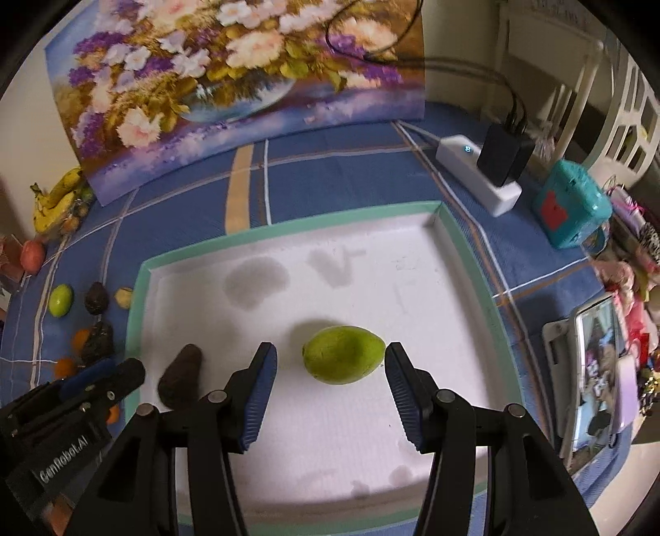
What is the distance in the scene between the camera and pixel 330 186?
0.837ft

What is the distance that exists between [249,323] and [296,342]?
0.137 ft

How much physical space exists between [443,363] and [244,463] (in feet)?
0.543

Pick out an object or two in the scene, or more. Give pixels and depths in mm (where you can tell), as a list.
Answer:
- teal box (571, 206)
- brown fruit (182, 379): 152 mm
- power strip (479, 173): 227 mm
- green fruit (345, 355): 145 mm

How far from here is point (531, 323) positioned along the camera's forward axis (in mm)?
172

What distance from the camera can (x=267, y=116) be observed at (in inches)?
11.57

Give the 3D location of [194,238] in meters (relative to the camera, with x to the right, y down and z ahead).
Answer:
(-0.140, -0.046, 0.234)

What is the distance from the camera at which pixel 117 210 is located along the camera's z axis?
0.960 feet

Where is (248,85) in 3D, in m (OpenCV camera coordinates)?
(-0.109, -0.266, 0.252)

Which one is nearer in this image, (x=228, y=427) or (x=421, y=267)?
(x=228, y=427)

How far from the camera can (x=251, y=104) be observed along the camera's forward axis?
0.900 ft

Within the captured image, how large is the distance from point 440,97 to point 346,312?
47.9 cm

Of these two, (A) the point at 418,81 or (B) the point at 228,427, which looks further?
(A) the point at 418,81

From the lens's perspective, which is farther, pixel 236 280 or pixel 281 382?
pixel 236 280

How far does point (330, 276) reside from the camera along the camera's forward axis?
8.17 inches

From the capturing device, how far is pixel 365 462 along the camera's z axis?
0.460 feet

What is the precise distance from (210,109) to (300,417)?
382 mm

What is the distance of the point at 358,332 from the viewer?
0.155m
